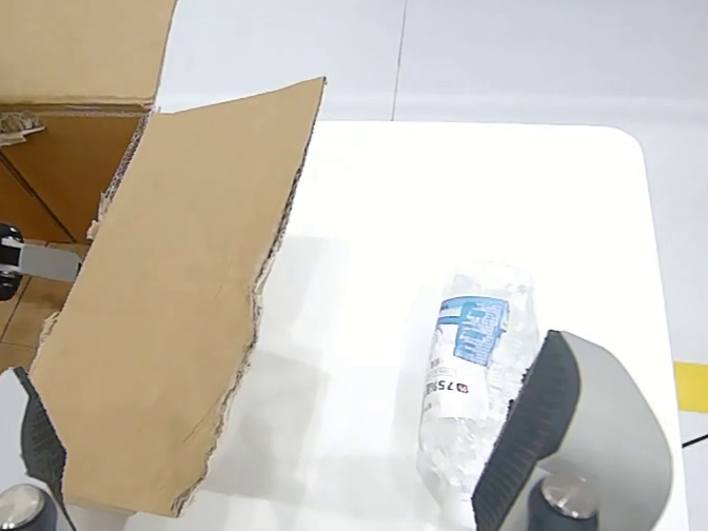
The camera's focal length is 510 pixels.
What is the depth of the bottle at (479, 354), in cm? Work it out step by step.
Real size ≈ 16.8 cm
Endpoints: (433, 495), (509, 266)
Size in the image = √((509 − 433)² + (495 − 266)²) = 241 px
Depth = focal length × real size ÷ size in the image = 510 × 16.8 ÷ 241 = 35.6 cm
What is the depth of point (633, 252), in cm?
41.1
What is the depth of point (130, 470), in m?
0.218
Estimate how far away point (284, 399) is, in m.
0.392
